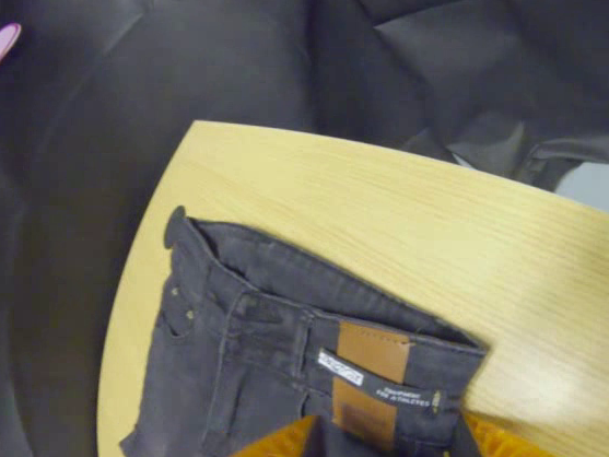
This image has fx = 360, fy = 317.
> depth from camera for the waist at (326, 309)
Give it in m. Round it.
About 0.20 m from the camera.
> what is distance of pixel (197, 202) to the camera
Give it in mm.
About 383 mm from the camera.
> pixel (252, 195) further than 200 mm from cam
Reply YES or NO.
YES
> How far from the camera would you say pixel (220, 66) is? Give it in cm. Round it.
Roughly 50 cm from the viewpoint.
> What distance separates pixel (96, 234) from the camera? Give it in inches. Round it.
Roughly 19 in from the viewpoint.
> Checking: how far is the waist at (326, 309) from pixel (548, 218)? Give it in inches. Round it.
I get 5 in.
